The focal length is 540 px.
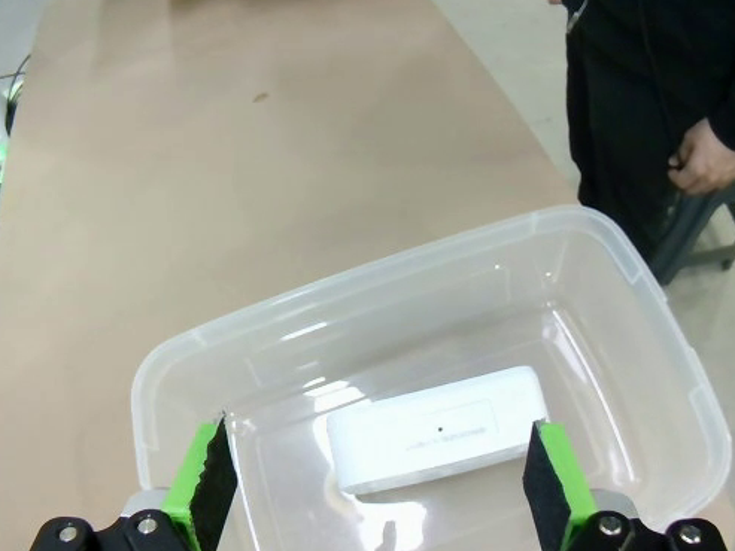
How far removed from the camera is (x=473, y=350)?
1.316 ft

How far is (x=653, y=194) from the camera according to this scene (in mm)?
706

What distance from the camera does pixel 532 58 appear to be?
1.813 m

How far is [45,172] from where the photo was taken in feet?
1.867

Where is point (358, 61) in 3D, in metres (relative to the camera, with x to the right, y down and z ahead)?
(-0.009, -0.241, 0.578)

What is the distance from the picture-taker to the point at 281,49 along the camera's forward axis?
0.608 m

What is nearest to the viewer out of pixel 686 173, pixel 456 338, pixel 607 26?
pixel 456 338

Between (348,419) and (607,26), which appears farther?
(607,26)

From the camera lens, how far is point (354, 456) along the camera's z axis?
0.304m

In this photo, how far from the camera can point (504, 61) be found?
1.818 meters

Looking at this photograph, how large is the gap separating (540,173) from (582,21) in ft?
0.995

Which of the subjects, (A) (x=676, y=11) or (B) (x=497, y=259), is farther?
(A) (x=676, y=11)

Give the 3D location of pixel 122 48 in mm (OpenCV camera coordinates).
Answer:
(-346, -326, 671)

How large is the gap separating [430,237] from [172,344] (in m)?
0.233

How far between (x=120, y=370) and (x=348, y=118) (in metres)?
0.327

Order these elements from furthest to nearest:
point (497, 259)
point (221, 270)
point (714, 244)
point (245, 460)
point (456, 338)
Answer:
point (714, 244), point (221, 270), point (456, 338), point (245, 460), point (497, 259)

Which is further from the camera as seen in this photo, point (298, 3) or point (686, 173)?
point (298, 3)

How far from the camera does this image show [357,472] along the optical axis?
300 millimetres

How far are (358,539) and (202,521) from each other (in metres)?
0.273

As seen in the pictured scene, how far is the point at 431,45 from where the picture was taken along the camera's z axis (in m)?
0.578

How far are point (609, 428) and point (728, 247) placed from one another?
1.265m

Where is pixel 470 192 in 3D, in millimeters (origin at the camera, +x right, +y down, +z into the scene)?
(91, -73, 472)

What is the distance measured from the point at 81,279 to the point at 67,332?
0.058 meters
